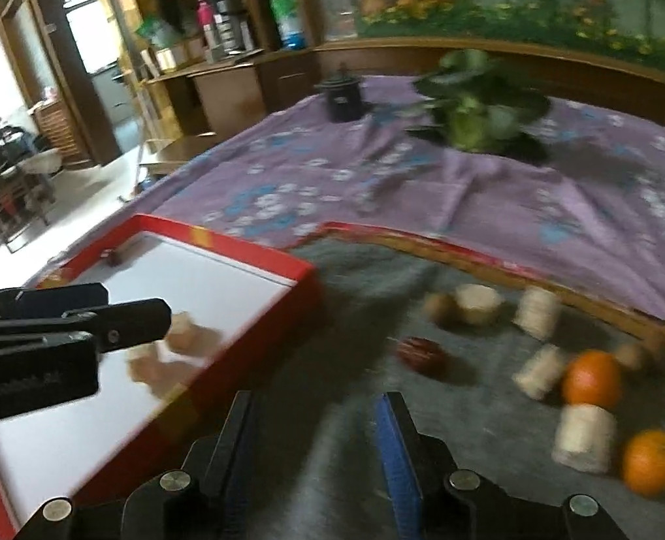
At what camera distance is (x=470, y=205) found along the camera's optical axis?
0.345 meters

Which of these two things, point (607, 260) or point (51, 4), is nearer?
point (607, 260)

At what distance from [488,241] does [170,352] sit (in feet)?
0.818

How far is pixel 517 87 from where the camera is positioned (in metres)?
0.354

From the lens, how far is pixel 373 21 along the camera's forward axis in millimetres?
1272

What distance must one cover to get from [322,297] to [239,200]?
21.0 centimetres

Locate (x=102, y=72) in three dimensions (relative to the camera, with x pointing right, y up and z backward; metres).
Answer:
(-2.458, 2.223, -3.496)

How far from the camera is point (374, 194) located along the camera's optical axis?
1.251 feet

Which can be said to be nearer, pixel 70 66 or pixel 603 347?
pixel 603 347

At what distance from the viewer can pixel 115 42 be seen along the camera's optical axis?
186.0cm

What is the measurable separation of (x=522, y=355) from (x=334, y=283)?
139mm

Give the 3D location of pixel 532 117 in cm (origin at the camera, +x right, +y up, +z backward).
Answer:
(19.6, 15.2, -34.0)

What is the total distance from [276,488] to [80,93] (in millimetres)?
3986

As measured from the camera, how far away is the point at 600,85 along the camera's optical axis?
3.019 ft

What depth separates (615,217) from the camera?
0.301 m

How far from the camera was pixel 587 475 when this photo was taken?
5.98 inches

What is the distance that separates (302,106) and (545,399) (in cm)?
59.2

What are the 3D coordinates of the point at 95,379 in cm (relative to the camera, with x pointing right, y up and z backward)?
(-7.0, -3.1, -10.1)

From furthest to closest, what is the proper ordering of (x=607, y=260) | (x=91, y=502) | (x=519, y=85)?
(x=519, y=85) > (x=607, y=260) > (x=91, y=502)

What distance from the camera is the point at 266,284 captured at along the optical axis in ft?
0.984

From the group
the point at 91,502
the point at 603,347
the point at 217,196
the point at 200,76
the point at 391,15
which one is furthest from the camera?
the point at 200,76

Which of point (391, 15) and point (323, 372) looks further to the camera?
point (391, 15)

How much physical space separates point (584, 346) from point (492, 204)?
0.168 m
